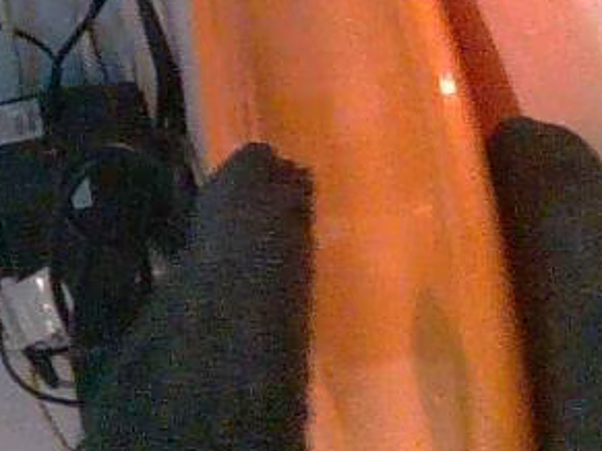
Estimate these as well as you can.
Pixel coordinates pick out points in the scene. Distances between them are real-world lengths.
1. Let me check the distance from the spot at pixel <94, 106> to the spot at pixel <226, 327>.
about 0.497 m
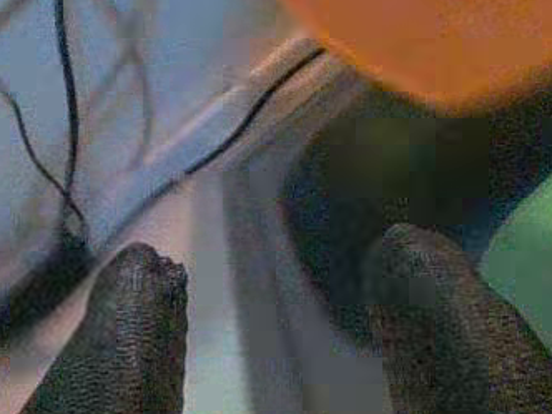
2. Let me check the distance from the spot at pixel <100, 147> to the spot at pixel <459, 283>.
about 0.493 m
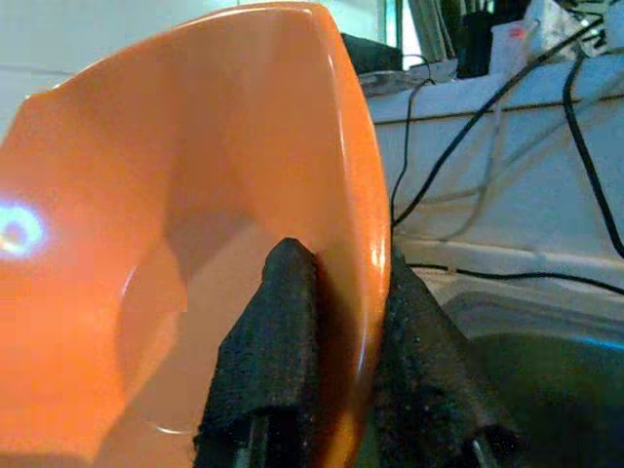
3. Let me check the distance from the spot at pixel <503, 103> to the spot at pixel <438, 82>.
about 0.091 m
